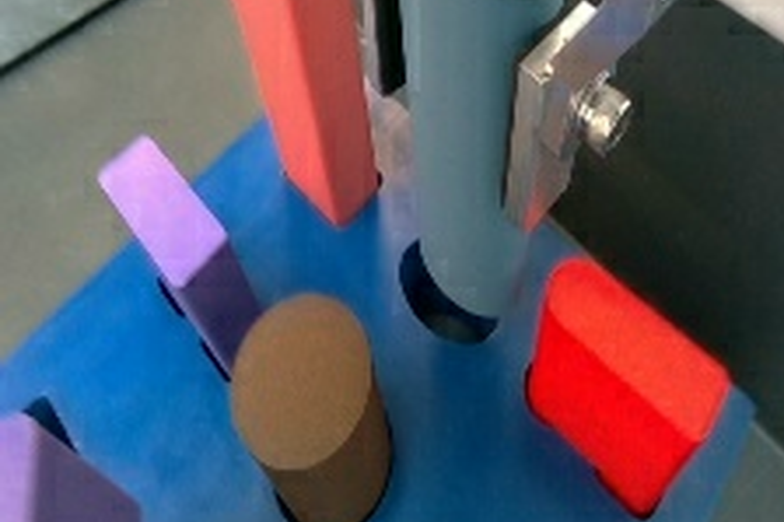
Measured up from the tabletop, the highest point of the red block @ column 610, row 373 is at 10.1 centimetres.
